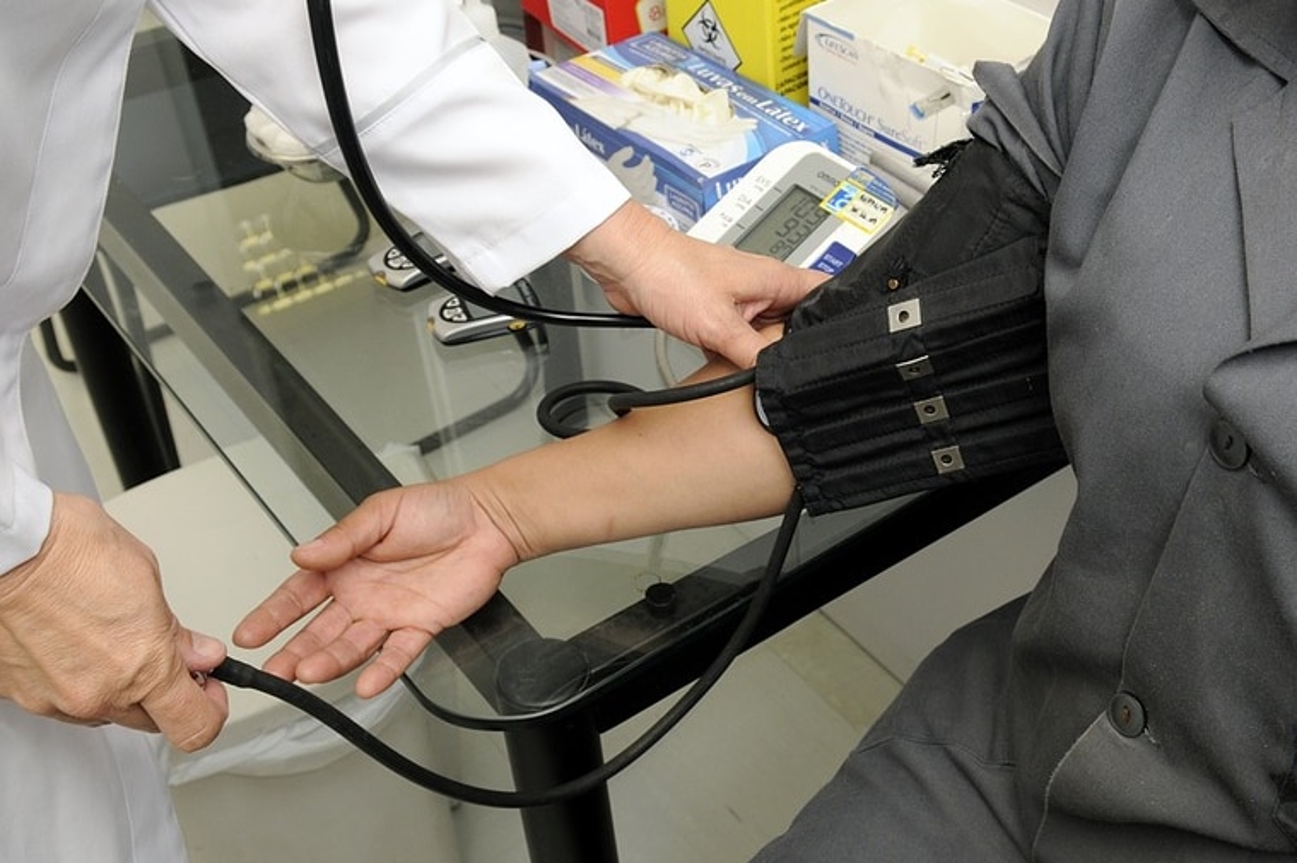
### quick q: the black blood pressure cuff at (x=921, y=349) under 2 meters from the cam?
Yep

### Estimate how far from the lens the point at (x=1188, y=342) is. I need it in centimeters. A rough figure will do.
106 centimeters

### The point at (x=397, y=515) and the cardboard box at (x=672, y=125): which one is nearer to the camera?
The point at (x=397, y=515)

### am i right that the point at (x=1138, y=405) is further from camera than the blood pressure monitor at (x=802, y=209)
Nope

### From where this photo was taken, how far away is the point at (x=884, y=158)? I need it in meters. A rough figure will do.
1.49 meters

